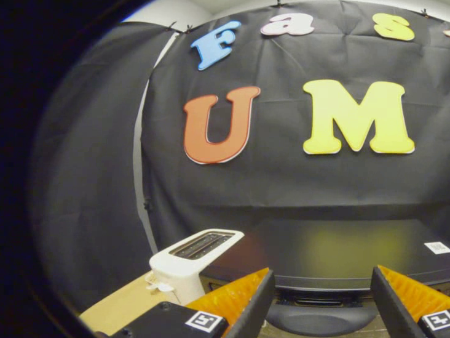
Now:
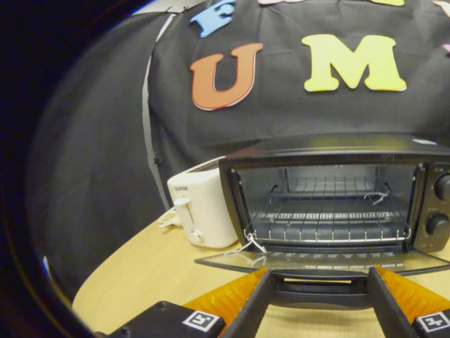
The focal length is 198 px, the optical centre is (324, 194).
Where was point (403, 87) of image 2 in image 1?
[411, 148]
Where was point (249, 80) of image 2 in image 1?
[243, 134]
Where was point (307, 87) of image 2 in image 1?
[306, 148]
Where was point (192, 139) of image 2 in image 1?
[183, 194]
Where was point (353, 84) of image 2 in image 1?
[357, 146]
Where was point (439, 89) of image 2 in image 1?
[449, 148]
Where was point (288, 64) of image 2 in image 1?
[286, 117]
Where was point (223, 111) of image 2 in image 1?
[215, 168]
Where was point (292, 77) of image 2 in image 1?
[291, 133]
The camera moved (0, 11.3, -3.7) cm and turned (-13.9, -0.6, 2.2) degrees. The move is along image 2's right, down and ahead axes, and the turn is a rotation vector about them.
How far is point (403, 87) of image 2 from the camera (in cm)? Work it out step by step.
In image 1: (411, 148)
Lens distortion: too large to triangulate
Depth by eye ≈ 53.3 cm
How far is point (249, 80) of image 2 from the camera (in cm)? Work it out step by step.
In image 1: (243, 134)
Lens distortion: too large to triangulate
Depth by eye ≈ 53.3 cm
